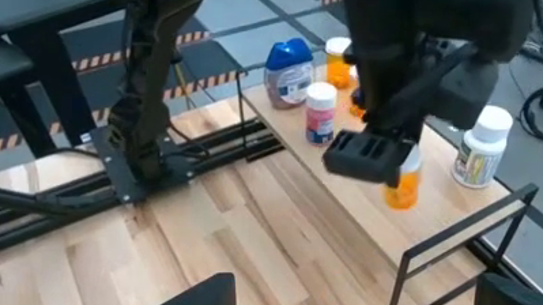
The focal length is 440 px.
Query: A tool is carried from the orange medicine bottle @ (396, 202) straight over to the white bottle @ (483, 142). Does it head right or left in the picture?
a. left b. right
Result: b
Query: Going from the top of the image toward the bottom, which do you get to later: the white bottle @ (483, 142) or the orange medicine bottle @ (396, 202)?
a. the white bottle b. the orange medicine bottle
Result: b
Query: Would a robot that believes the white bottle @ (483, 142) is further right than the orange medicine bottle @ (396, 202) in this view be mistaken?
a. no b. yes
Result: a
